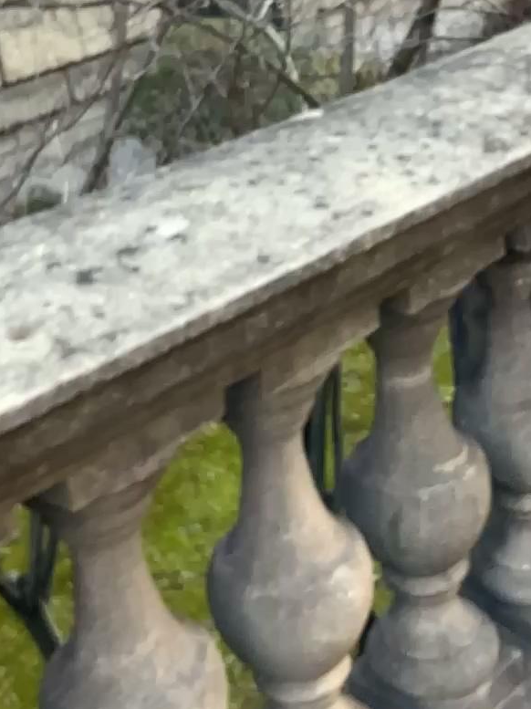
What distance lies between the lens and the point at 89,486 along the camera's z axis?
144 centimetres

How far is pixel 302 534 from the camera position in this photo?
5.70 ft

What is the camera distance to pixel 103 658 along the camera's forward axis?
5.18 feet

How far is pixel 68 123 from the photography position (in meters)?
2.28

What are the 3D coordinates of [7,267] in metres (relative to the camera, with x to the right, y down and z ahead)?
(-0.24, -0.08, 1.41)

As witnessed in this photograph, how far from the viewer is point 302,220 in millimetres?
1477

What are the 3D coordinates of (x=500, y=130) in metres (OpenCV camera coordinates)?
(0.27, -0.26, 1.66)

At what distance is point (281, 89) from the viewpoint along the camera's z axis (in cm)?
243

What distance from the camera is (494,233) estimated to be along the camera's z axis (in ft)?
5.83

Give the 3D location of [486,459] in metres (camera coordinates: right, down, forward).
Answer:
(0.32, 0.15, 2.10)

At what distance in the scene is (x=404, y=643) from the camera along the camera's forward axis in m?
2.02

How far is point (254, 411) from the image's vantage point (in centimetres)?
165
